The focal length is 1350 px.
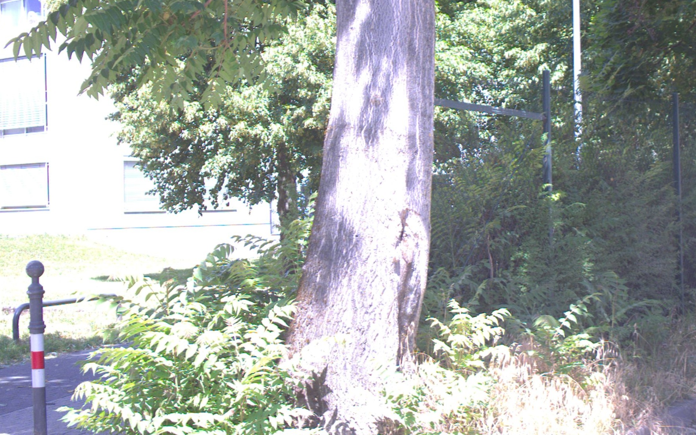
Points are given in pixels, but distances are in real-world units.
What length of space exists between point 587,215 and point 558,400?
2.83 metres

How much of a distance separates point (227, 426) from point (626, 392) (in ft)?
8.01

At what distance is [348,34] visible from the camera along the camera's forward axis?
615 cm

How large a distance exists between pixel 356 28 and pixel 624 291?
3.14 meters

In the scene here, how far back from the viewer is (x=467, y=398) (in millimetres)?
5815

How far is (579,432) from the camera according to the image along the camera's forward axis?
21.6 feet

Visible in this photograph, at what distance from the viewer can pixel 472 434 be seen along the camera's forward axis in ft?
19.9

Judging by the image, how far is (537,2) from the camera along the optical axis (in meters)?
21.1

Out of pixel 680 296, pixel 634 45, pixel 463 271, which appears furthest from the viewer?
pixel 634 45

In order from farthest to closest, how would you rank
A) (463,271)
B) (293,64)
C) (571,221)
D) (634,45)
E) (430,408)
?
(293,64) > (634,45) > (571,221) > (463,271) > (430,408)

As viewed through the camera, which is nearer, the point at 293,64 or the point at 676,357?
the point at 676,357

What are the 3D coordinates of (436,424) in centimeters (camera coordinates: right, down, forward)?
(38, 88, 583)

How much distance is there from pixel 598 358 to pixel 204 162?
14.5m

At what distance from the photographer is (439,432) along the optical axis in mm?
5795

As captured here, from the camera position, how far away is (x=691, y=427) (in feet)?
24.9

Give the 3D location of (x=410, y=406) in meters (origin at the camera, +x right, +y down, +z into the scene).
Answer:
(0.27, 0.82, 5.91)

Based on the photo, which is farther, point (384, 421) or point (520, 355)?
point (520, 355)

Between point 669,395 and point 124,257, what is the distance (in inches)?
1032

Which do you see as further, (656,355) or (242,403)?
(656,355)

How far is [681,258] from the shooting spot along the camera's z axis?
1114 centimetres

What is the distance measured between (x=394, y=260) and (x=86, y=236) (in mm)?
31436

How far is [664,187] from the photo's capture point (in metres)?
10.9

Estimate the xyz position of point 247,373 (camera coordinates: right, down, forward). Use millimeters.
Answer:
(-469, 724, 6313)
